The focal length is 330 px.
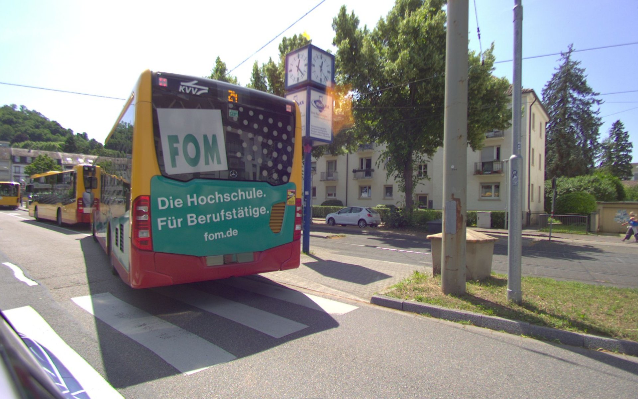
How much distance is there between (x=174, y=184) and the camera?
13.7 ft

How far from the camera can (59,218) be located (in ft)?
57.0

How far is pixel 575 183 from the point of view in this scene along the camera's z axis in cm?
3251

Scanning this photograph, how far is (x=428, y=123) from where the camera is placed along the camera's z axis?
1857 cm

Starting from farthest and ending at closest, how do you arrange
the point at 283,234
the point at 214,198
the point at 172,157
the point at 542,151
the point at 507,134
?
the point at 542,151 → the point at 507,134 → the point at 283,234 → the point at 214,198 → the point at 172,157

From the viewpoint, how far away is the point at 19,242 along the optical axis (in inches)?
427

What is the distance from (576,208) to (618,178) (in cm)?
2754

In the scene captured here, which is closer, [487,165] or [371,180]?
[487,165]

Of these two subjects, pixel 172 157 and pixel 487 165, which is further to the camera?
pixel 487 165

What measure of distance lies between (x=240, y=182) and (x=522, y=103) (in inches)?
156

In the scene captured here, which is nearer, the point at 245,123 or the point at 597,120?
the point at 245,123

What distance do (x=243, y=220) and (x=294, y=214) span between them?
90 cm

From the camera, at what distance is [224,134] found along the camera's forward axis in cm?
457

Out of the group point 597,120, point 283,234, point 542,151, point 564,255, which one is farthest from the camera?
point 597,120

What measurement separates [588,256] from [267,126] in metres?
11.9

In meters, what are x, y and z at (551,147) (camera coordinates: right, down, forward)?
(28.11, -5.87, 39.25)

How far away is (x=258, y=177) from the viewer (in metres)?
4.90

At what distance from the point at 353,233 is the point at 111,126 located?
1340 cm

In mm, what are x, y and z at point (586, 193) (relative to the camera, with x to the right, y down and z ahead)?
(22157, -370, 26925)

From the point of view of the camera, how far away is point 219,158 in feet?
14.9

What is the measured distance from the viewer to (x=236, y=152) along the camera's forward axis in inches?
184

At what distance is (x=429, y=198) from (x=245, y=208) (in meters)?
28.6

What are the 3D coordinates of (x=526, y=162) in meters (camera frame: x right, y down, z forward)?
(2.87, -0.47, 4.48)
